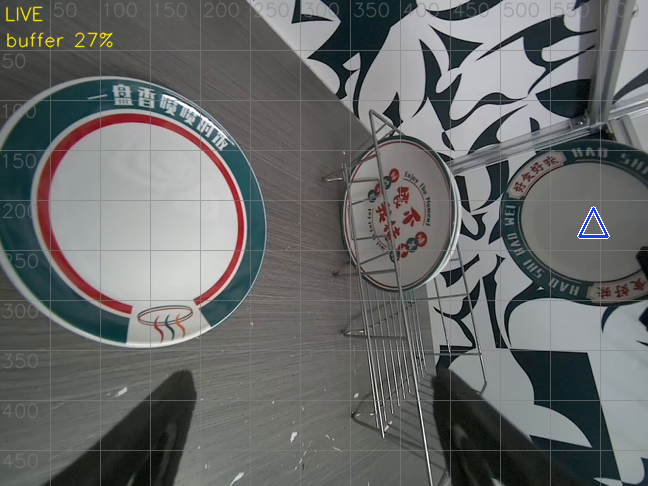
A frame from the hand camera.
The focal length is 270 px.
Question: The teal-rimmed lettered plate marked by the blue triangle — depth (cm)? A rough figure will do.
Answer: 35

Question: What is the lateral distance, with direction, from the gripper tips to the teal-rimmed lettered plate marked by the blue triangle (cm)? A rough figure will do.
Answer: right 37

